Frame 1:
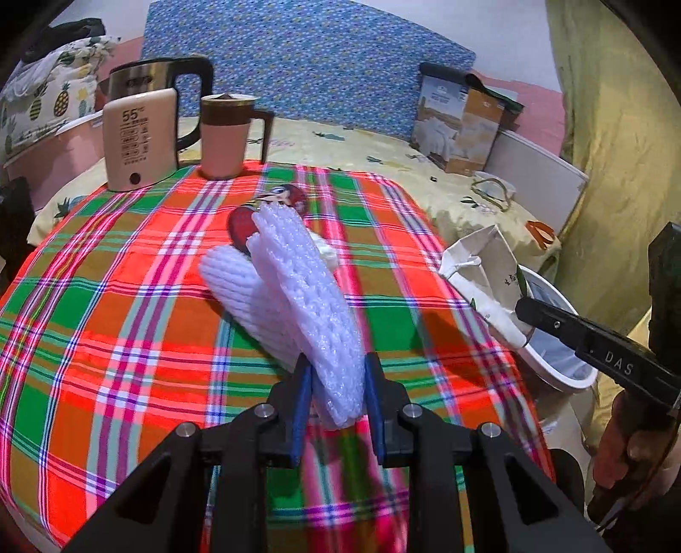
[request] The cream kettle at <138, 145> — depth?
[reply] about 26.3 centimetres
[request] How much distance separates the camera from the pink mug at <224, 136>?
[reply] about 31.2 centimetres
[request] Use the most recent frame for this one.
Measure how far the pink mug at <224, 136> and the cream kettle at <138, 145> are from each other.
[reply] about 14.0 centimetres
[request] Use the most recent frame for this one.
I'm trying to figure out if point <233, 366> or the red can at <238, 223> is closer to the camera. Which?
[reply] point <233, 366>
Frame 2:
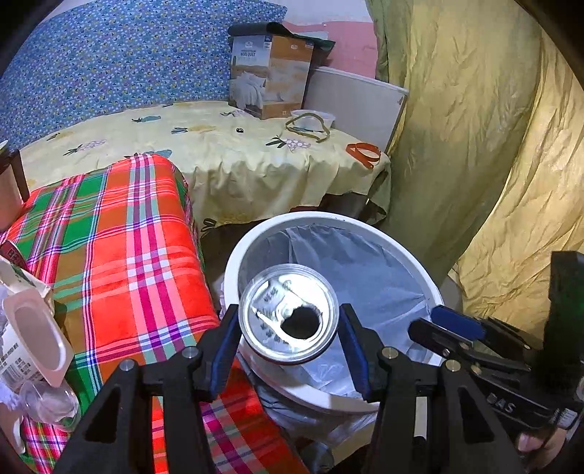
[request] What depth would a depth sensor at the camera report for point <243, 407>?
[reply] about 11.9 centimetres
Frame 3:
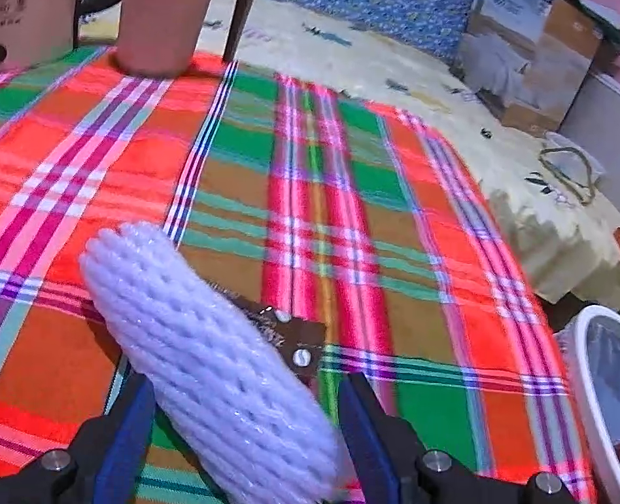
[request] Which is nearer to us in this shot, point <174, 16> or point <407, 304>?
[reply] point <407, 304>
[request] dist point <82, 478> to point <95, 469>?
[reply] about 0.4 centimetres
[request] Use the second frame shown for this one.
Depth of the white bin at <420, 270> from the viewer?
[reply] about 25.3 centimetres
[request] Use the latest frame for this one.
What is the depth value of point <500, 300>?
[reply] about 25.3 centimetres
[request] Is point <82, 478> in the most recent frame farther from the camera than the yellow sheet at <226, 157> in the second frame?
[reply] nope
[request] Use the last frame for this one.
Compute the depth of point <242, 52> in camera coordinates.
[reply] about 69.9 centimetres
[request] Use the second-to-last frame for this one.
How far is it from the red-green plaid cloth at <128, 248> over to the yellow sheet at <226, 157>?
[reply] about 43.8 centimetres
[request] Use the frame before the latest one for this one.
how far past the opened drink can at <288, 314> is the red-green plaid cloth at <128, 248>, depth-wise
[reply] about 8.5 centimetres
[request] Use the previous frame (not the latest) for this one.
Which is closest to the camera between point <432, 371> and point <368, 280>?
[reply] point <432, 371>
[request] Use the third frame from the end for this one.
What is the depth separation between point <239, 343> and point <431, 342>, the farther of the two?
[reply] about 3.9 centimetres
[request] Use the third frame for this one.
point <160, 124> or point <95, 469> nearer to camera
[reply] point <95, 469>
